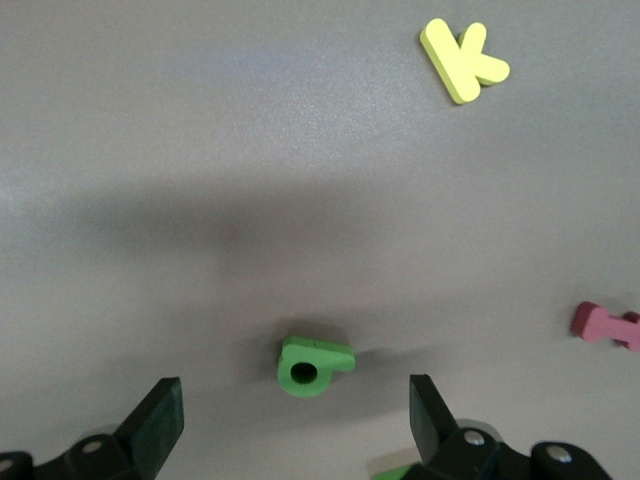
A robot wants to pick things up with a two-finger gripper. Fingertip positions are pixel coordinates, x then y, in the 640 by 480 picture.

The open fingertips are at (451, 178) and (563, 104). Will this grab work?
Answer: No

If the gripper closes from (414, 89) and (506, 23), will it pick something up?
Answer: Yes

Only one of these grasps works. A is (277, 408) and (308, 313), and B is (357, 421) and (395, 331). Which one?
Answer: A

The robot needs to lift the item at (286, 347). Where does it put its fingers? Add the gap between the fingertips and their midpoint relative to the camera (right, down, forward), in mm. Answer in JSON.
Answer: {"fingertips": [[301, 413], [325, 317]], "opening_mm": 48, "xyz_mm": [-4, 56, 171]}

